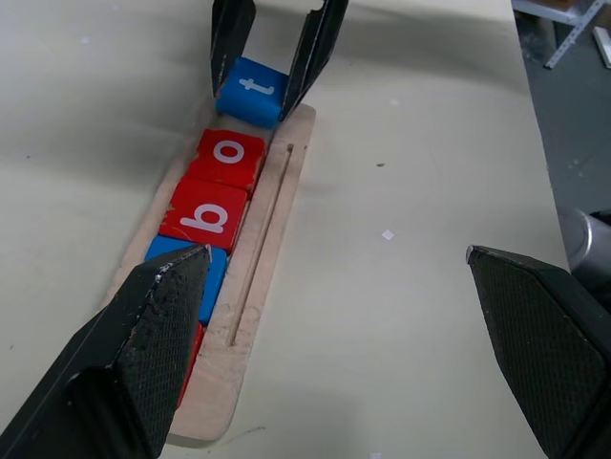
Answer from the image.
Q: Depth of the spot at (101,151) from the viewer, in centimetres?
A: Maybe 18 cm.
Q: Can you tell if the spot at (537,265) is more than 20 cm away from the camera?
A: No
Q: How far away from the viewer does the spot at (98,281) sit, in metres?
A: Its depth is about 0.15 m.
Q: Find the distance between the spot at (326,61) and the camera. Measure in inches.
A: Estimated at 7 in.
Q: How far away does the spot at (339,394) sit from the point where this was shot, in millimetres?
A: Estimated at 141 mm.
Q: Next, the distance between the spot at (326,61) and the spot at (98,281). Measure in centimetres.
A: Roughly 14 cm in a straight line.
